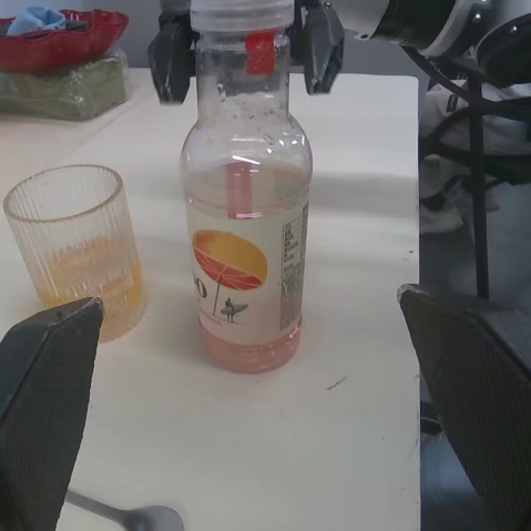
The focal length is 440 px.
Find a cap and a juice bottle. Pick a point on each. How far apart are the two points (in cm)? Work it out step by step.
Cap: at (210, 19), depth ~ 16.4 cm
Juice bottle: at (247, 157), depth ~ 18.4 cm
Difference in the image plane ~ 5.0 cm
Depth difference = 18.4 - 16.4 = 2.0 cm
Distance = sqrt(difference in the image plane**2 + depth difference**2) = sqrt(5.0**2 + 2.0**2) = 5.4 cm
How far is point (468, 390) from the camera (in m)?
0.07
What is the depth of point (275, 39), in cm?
16.7
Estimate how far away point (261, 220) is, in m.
0.19
